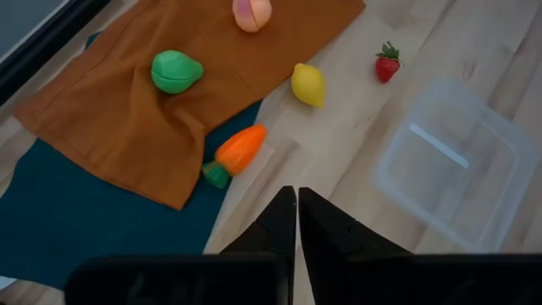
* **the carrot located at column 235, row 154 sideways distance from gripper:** 0.053 m left
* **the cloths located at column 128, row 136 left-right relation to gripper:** left
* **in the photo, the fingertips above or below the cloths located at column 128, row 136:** below
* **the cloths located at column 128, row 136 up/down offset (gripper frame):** 0.032 m down
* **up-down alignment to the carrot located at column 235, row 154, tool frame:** 0.052 m down
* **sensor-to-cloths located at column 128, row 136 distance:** 0.313 m
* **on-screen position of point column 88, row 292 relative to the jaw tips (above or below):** below
